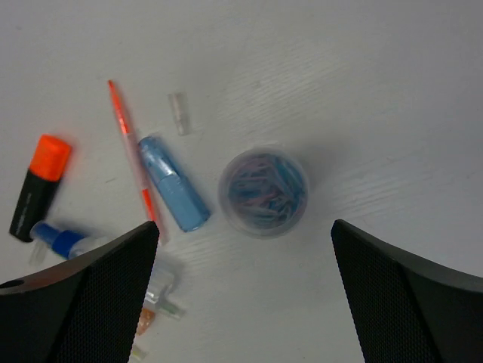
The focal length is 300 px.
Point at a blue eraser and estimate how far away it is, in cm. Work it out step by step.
Position in the image: (190, 212)
Edges: (145, 137), (198, 226)
Size in pixels = sqrt((198 - 145)^2 + (226 - 137)^2) = 104 px
Physical size: about 8.4 cm
Depth = focal length * physical size / size in pixels = 300 * 8.4 / 104 = 24.2 cm
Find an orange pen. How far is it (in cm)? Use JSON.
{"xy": [128, 135], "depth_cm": 24.5}
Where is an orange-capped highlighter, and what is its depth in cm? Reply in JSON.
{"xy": [53, 151], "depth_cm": 24.7}
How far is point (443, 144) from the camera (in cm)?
21.5
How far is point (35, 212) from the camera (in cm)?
26.4
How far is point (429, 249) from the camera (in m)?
0.230
